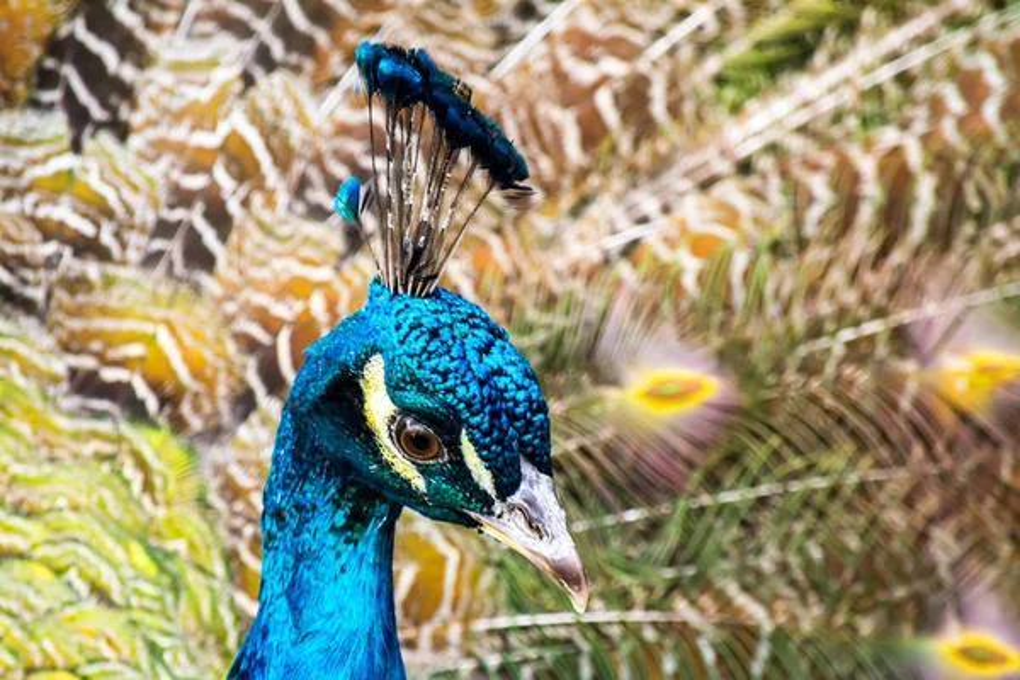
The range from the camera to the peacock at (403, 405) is 40.8 cm.
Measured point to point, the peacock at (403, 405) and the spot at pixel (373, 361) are 1.3 cm apart.
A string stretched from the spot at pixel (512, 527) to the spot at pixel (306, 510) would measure 5.9 cm.
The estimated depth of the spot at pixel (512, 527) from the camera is 40.5 cm.
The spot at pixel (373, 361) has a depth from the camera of 41.3 cm.
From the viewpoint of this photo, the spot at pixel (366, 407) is 41.8 cm away.
